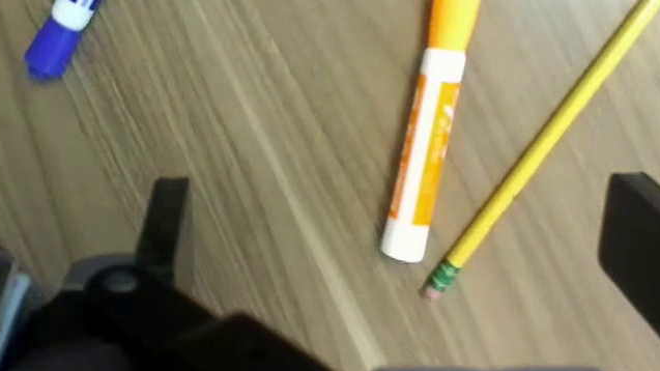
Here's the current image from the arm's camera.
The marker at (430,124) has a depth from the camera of 0.324 meters.
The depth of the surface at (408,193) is 0.333 meters.
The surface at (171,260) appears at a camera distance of 0.124 meters.
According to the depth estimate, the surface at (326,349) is 0.368 meters from the camera.
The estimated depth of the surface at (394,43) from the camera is 0.328 meters.
